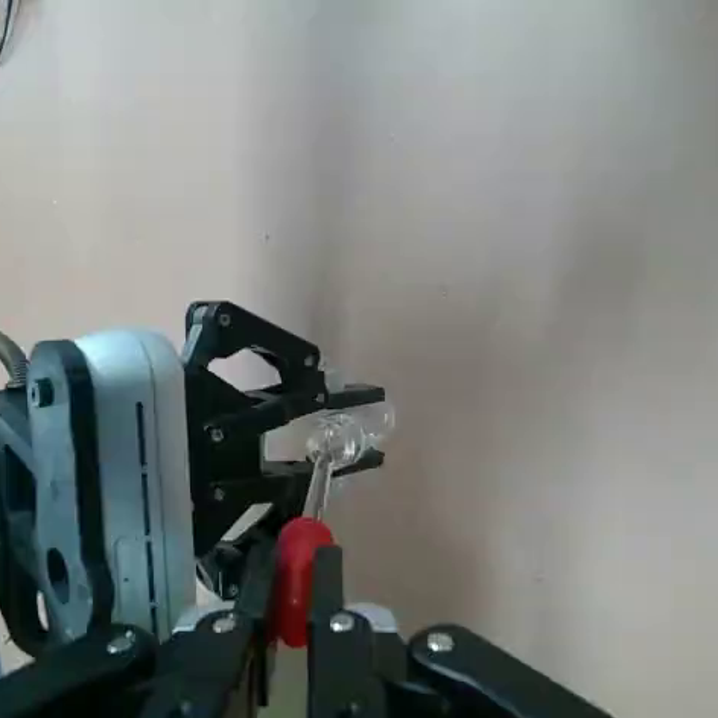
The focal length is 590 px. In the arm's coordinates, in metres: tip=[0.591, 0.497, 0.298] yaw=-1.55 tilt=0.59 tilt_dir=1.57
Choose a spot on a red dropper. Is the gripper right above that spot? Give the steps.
Red dropper: pixel (297, 575)
Where the gripper would land: (558, 410)
Error right in the picture ≈ 0.008 m, after correcting for the viewing angle (in raw pixels, the point is left of the landing spot)
Error up in the picture ≈ 0.007 m, after correcting for the viewing angle (in raw pixels, the point is below the landing spot)
Picture right, in the arm's axes = (cos(yaw), sin(yaw)) = (cos(-1.55), sin(-1.55)) = (0.021, -1.000)
Picture up, in the arm's axes = (-sin(yaw), cos(yaw)) = (1.000, 0.021)
Move = error right × picture right + error up × picture up = 0.008 × (0.021, -1.000) + 0.007 × (1.000, 0.021) = (0.007, -0.008) m
Goal = tip + move = (0.591, 0.497) + (0.007, -0.008) = (0.598, 0.489) m
Length of the move = √(0.007² + (-0.008)²) = 0.011 m
Lined up (within 0.02 m)? 0.011 < 0.02, so yes
